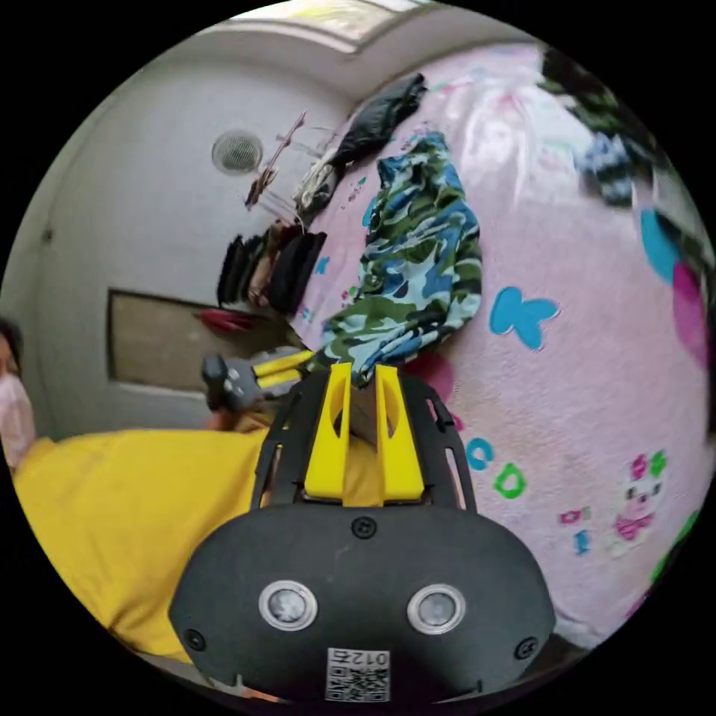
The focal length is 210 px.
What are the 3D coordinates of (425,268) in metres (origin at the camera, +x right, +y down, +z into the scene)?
(0.116, -0.156, 0.312)

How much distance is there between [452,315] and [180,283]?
1.785 m

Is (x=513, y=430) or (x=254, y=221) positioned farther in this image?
(x=254, y=221)

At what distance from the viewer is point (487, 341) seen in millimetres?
248

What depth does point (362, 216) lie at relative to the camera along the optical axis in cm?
56.2

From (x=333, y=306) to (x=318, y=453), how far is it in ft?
1.847

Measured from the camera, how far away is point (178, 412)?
1.583 metres

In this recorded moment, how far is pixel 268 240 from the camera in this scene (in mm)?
1048

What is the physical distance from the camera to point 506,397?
22.3 centimetres

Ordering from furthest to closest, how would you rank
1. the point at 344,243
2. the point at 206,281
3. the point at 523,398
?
the point at 206,281 → the point at 344,243 → the point at 523,398

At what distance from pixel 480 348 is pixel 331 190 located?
1013 mm

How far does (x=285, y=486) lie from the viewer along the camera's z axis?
0.058 metres

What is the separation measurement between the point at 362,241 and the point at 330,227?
0.303 meters

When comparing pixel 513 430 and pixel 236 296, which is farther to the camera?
pixel 236 296

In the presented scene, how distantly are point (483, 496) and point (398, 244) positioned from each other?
45.5cm

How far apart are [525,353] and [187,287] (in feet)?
6.177

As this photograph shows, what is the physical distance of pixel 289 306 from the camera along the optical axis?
0.787 meters

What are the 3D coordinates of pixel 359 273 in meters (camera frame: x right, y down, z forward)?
(0.012, -0.210, 0.457)

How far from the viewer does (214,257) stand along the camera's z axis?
4.060ft

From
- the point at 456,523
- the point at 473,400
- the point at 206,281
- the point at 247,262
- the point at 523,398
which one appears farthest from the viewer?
the point at 206,281

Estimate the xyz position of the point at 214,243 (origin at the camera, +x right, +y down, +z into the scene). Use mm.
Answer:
(-1026, -883, 1178)

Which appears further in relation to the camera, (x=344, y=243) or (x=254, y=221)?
(x=254, y=221)

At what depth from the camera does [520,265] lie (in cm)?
21.7
